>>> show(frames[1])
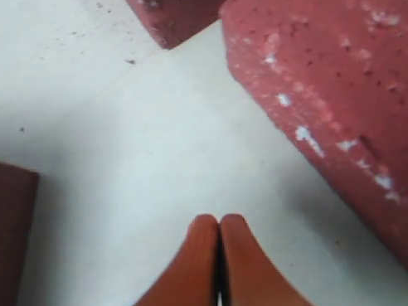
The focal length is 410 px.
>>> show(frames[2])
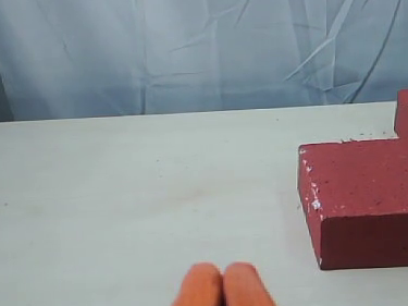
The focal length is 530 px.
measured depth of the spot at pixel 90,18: 69.5 cm
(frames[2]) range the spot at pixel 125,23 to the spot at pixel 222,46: 12.8 cm
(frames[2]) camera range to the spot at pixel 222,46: 70.6 cm
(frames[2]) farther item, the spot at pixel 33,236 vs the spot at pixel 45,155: the spot at pixel 45,155
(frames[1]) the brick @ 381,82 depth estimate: 11.3 cm
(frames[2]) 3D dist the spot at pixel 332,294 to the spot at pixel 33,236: 26.2 cm
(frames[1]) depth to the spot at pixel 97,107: 17.9 cm
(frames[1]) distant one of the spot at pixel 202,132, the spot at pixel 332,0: the spot at pixel 202,132
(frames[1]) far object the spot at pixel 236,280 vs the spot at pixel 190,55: the spot at pixel 190,55
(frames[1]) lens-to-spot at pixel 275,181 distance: 16.1 cm
